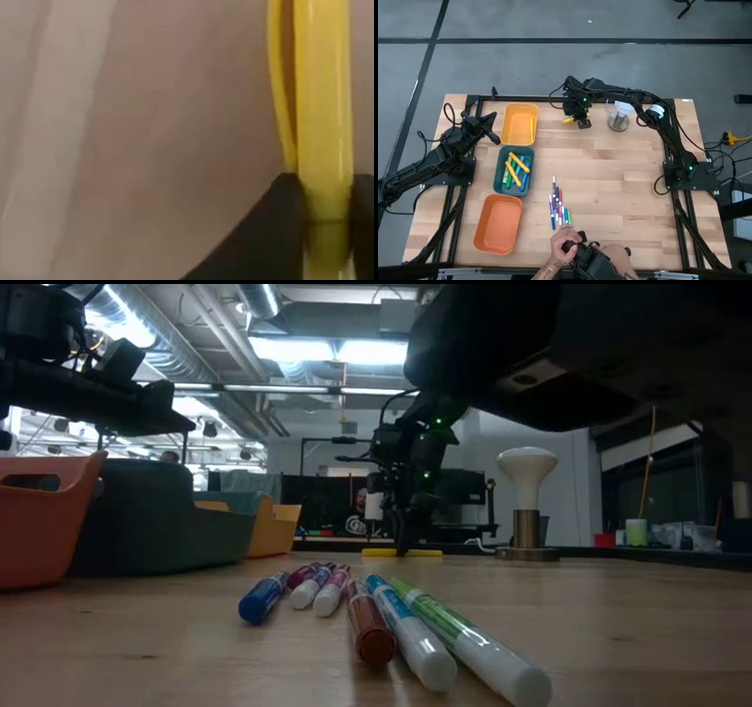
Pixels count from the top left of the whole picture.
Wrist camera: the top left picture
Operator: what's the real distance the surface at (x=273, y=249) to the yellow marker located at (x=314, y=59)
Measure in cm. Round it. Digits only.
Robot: 4
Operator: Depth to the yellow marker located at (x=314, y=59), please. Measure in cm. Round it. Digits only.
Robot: 10
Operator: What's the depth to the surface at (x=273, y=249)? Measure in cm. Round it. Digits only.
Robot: 7
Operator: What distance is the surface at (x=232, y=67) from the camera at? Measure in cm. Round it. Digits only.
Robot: 11
